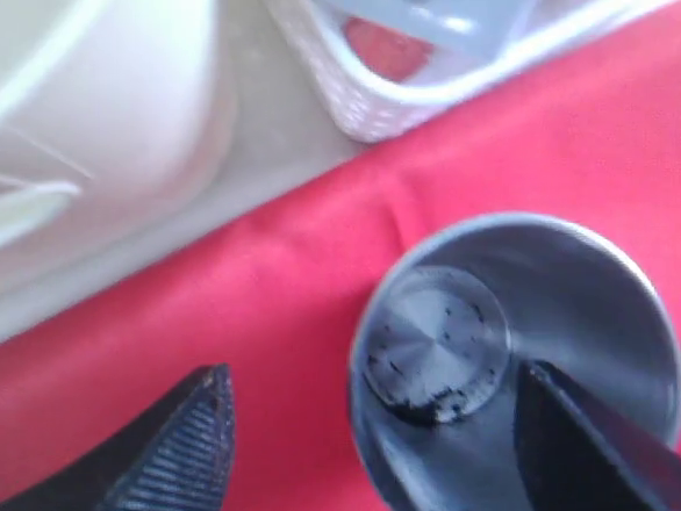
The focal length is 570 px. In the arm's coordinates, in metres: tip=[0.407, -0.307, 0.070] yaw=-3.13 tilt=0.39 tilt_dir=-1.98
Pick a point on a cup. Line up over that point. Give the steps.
Cup: at (507, 289)
Spot straight below the gripper: (336, 343)
Gap right in the picture ≈ 0.053 m
Gap up in the picture ≈ 0.019 m
Picture right, in the arm's axes = (cos(yaw), sin(yaw)) = (cos(-3.13), sin(-3.13)) = (-1.000, -0.012)
Picture up, in the arm's axes = (-sin(yaw), cos(yaw)) = (0.012, -1.000)
Move = gap right * picture right + gap up * picture up = 0.053 * (-1.000, -0.012) + 0.019 * (0.012, -1.000) = (-0.053, -0.020) m
Target = tip + move = (0.407, -0.307) + (-0.053, -0.020) = (0.354, -0.327) m
Length of the move = sqrt((-0.053)^2 + (-0.020)^2) = 0.057 m
Lined up already (within 0.02 m)? 0.057 >= 0.02, so no
